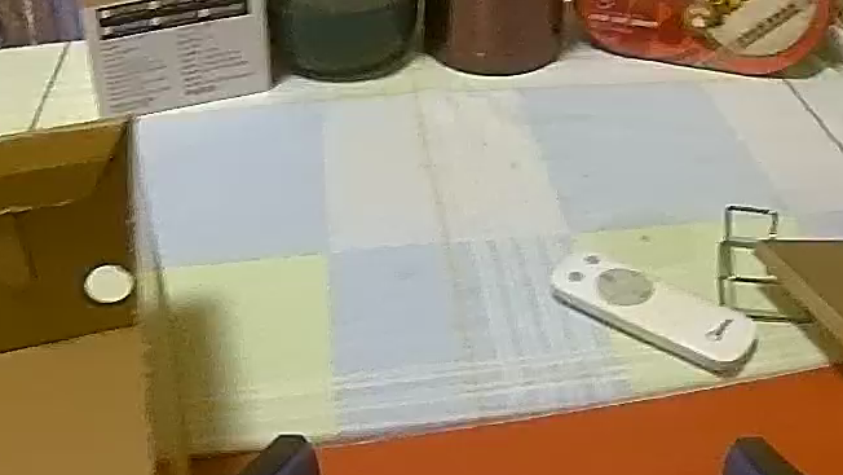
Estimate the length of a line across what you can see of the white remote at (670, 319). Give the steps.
Actual span ~ 12.0 cm
Endpoints: (554, 270), (753, 355)
Apparent span = sqrt((753 - 554)**2 + (355 - 270)**2) = 216 px
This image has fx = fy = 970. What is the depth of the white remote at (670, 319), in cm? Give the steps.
Distance = focal length * actual span / apparent span = 970 * 12.0 / 216 = 53.9 cm
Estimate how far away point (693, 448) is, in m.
0.46
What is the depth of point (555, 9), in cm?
74.2
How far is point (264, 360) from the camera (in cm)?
48.6
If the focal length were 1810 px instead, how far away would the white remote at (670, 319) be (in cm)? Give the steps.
Distance = focal length * actual span / apparent span = 1810 * 12.0 / 216 = 100.6 cm
